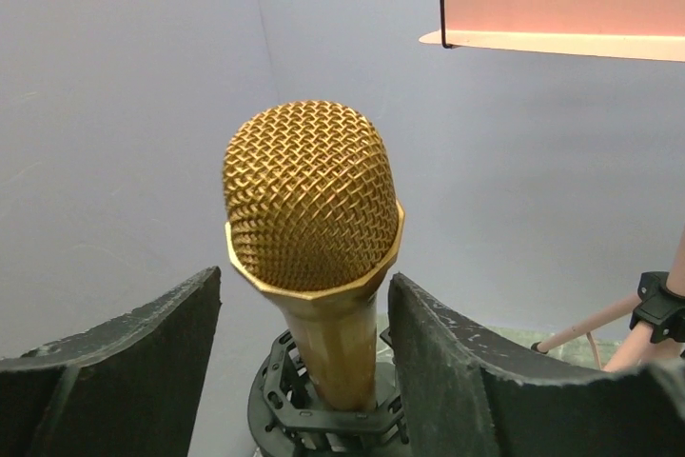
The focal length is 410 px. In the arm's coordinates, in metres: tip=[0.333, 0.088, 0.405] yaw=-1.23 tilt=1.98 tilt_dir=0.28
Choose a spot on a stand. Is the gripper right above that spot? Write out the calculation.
Stand: pixel (297, 428)
Spot straight below the gripper: (320, 364)
Error right in the image: about -0.019 m
Error up in the image: about 0.008 m (as if seen from straight overhead; perspective puts the point's pixel below the landing spot)
Image right, in the arm's axes = (cos(yaw), sin(yaw)) = (cos(-1.23), sin(-1.23)) = (0.334, -0.942)
Image up, in the arm's axes = (-sin(yaw), cos(yaw)) = (0.942, 0.334)
Move = error right * image right + error up * image up = -0.019 * (0.334, -0.942) + 0.008 * (0.942, 0.334) = (0.001, 0.021) m
New position = tip + move = (0.333, 0.088) + (0.001, 0.021) = (0.334, 0.109) m
Length of the move = sqrt(0.001^2 + 0.021^2) = 0.021 m
Lined up (within 0.02 m)? 0.021 >= 0.02, so no
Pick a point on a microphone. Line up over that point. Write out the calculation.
Microphone: pixel (314, 209)
Spot straight below the gripper: (320, 364)
Error right in the image: about 0.012 m
Error up in the image: about -0.041 m (as if seen from straight overhead; perspective puts the point's pixel above the landing spot)
Image right, in the arm's axes = (cos(yaw), sin(yaw)) = (cos(-1.23), sin(-1.23)) = (0.334, -0.942)
Image up, in the arm's axes = (-sin(yaw), cos(yaw)) = (0.942, 0.334)
Move = error right * image right + error up * image up = 0.012 * (0.334, -0.942) + (-0.041) * (0.942, 0.334) = (-0.035, -0.025) m
New position = tip + move = (0.333, 0.088) + (-0.035, -0.025) = (0.298, 0.063) m
Length of the move = sqrt((-0.035)^2 + (-0.025)^2) = 0.043 m
Already lined up (within 0.02 m)? 0.043 >= 0.02, so no
